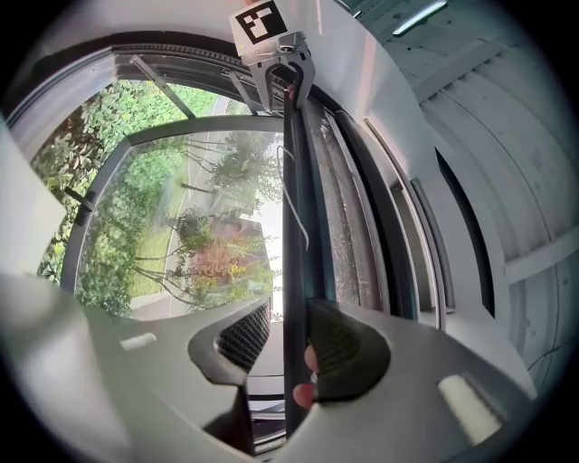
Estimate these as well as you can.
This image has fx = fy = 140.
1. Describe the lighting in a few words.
Bright daylight outside, dimmer indoors
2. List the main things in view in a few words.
Open window, gripper jaws, fingertips, black-and-white marker, trees, ceiling light
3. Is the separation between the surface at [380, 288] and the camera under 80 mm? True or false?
false
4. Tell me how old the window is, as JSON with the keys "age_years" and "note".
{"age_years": null, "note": "The window's age can't be told from the photo."}
